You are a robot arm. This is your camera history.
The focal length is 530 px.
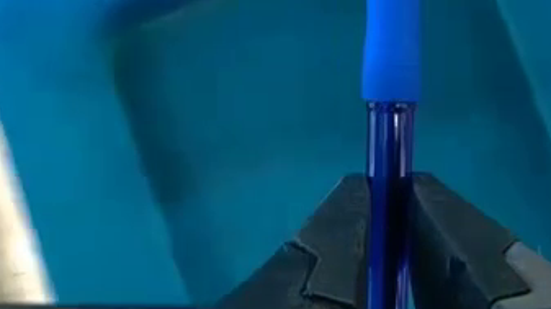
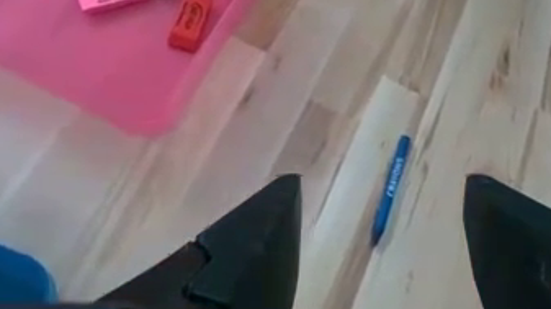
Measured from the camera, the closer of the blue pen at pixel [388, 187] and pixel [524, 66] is the blue pen at pixel [388, 187].
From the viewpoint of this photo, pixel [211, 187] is 37 cm away.
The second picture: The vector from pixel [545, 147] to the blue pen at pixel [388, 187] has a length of 15 cm.
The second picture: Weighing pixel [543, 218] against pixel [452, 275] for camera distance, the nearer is pixel [543, 218].
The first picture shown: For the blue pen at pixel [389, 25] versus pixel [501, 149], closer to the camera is the blue pen at pixel [389, 25].
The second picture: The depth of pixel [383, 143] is 40 cm.
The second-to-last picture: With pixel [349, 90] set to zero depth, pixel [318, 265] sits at -15 cm.
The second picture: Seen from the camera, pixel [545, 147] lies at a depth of 42 cm.
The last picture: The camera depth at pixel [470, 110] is 42 cm.
